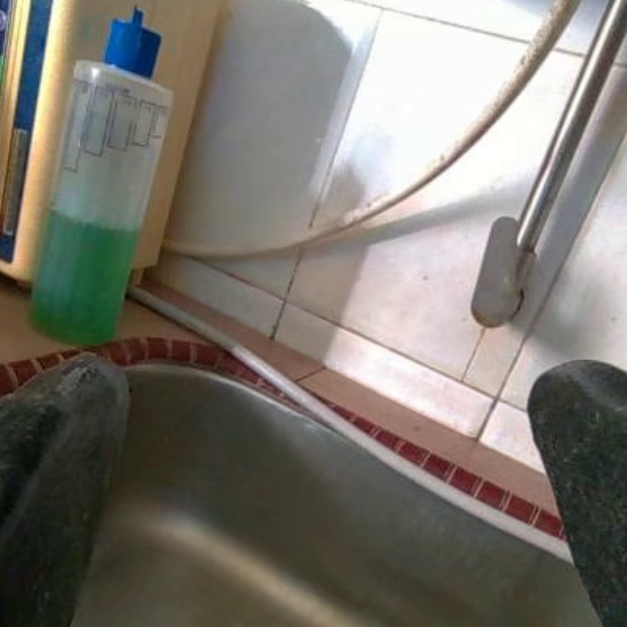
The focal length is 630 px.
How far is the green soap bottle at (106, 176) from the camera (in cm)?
37.4
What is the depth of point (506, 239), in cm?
38.8
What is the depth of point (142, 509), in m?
0.479
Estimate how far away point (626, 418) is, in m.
0.076
